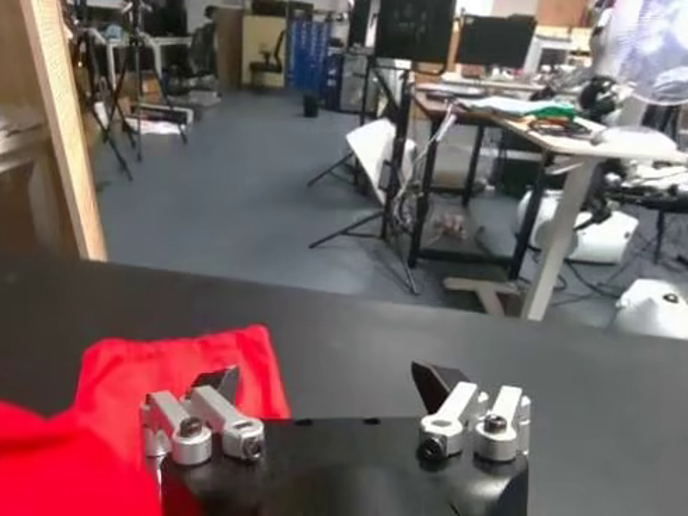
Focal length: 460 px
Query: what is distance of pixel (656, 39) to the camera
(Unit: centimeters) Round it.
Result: Looks like 117 centimeters.
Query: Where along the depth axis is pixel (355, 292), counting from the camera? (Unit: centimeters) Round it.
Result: About 207 centimeters.
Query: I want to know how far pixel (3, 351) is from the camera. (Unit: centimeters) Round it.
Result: Depth: 34 centimeters.
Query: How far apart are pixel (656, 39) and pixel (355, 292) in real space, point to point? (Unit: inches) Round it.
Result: Roughly 52 inches in a straight line.
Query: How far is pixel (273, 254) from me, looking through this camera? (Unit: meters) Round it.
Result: Somewhere near 2.35 meters.
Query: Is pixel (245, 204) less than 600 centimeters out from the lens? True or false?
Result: true
